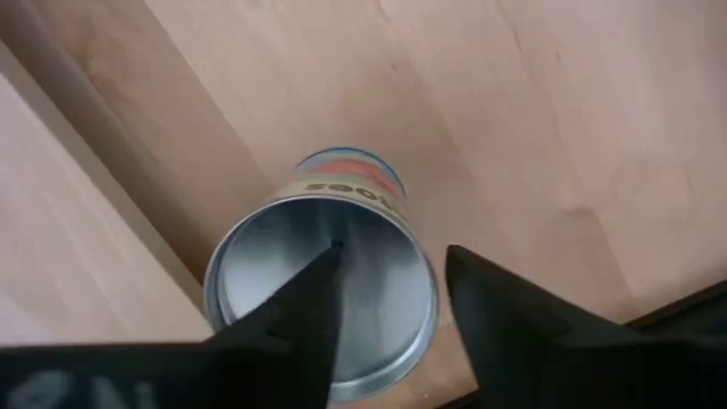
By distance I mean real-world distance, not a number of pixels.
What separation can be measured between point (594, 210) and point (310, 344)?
0.610ft

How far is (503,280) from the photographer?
0.083m

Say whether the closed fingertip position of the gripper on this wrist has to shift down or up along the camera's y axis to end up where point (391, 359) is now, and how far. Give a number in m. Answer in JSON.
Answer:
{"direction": "down", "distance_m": 0.030}

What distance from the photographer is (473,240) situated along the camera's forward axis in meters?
0.201

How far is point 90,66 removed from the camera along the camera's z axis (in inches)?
7.03

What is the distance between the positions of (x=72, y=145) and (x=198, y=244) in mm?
76

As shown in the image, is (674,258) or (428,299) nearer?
(428,299)

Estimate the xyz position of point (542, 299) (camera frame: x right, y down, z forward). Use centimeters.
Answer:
(3.6, 1.9, 7.3)

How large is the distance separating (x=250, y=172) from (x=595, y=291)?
0.667 feet

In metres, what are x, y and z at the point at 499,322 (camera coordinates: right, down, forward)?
(0.028, 0.024, 0.075)

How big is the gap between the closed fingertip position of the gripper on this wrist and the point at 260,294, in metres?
0.042

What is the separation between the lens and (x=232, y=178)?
193 millimetres

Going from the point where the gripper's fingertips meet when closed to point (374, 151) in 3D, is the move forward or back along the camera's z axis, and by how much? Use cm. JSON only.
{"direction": "forward", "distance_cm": 7.9}

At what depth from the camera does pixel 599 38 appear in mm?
171

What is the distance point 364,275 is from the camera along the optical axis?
0.111 metres

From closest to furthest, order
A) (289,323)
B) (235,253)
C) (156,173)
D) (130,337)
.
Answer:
(289,323)
(235,253)
(130,337)
(156,173)

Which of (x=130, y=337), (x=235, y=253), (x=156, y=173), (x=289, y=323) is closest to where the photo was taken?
(x=289, y=323)

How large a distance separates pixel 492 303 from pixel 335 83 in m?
0.135

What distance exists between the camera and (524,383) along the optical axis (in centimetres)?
6.6

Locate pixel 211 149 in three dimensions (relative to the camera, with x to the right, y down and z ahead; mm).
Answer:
(-76, -28, 189)

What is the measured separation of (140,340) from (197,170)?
0.085m

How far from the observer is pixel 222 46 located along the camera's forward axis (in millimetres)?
175

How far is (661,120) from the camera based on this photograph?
0.181 metres

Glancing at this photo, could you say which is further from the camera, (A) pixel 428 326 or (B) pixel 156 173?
(B) pixel 156 173

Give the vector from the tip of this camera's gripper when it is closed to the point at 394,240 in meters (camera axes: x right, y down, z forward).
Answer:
(0.000, -0.008, 0.001)

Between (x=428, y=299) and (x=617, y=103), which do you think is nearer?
(x=428, y=299)

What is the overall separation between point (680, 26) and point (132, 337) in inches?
11.44
